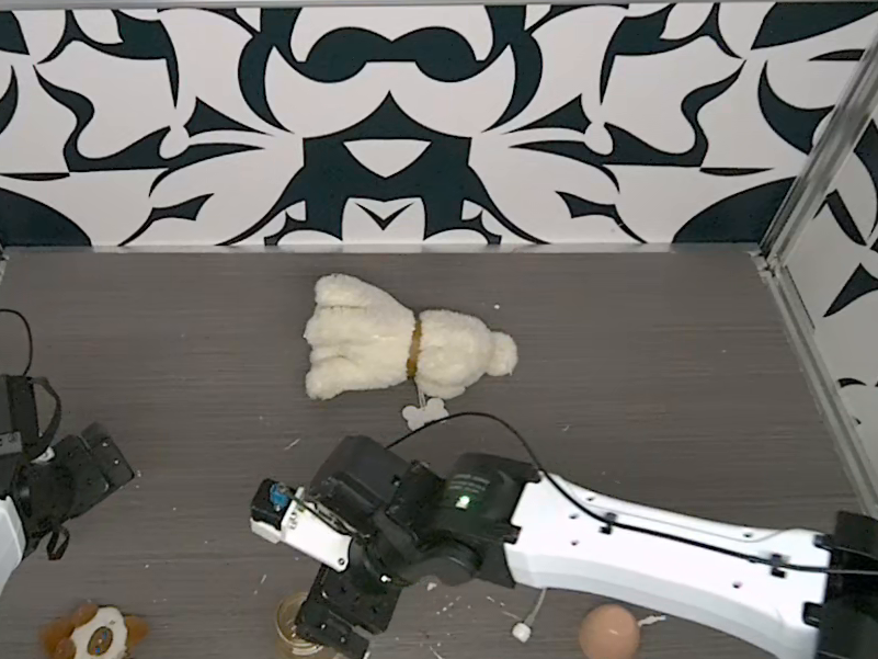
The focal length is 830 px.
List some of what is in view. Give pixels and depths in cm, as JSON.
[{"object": "pink bottle cap", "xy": [608, 636], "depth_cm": 84.1}]
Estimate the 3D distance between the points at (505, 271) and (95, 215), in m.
0.614
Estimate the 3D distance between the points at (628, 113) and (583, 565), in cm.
76.6
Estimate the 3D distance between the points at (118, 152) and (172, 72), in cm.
15.2
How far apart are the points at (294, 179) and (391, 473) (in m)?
0.673
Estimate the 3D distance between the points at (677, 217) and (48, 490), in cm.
96.7
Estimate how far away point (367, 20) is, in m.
0.996
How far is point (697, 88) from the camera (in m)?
1.077
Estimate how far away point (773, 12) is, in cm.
99.1
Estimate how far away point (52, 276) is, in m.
1.216
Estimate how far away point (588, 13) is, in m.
0.997
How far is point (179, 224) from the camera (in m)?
1.237
